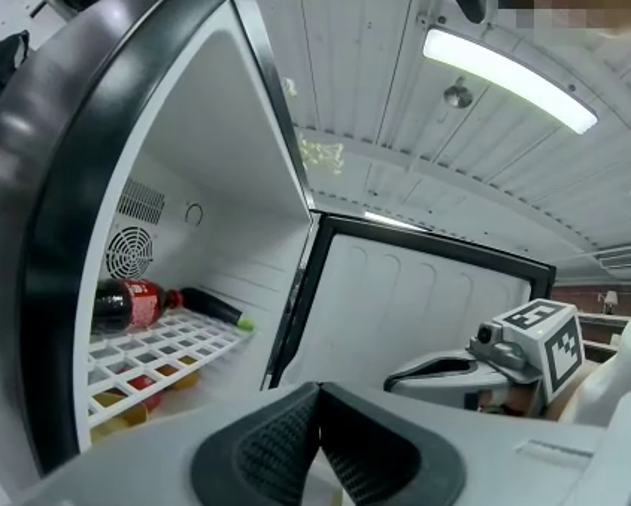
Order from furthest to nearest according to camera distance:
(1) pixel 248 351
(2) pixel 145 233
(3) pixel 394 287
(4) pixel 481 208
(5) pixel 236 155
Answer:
(4) pixel 481 208, (1) pixel 248 351, (3) pixel 394 287, (2) pixel 145 233, (5) pixel 236 155

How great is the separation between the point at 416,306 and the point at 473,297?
91mm

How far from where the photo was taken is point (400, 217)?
4.350 m

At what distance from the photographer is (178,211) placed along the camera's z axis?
0.353m

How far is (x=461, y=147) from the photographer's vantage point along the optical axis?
80.13 inches

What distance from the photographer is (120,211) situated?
0.786 ft

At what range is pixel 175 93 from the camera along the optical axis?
0.132 meters

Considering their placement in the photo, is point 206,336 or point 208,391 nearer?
point 206,336

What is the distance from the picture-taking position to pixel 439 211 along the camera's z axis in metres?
3.687

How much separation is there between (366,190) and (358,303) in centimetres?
390.9

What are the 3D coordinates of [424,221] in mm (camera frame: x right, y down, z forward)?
(2141, -646, 4191)

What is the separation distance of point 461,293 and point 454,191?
10.819 ft

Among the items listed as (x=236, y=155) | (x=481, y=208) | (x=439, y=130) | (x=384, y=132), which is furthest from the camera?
(x=481, y=208)

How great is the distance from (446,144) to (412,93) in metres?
0.724

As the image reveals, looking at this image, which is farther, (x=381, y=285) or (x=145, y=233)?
(x=381, y=285)

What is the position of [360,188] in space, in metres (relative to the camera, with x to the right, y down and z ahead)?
(0.797, -1.161, 3.963)

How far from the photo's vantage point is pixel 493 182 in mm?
2351

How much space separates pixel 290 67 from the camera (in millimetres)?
1847

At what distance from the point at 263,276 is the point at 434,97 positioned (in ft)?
7.063

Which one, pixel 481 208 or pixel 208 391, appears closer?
pixel 208 391

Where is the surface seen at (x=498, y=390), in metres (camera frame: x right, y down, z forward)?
(0.153, 0.111, 0.135)

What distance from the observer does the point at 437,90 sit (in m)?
1.519

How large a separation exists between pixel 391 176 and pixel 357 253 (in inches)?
127.37
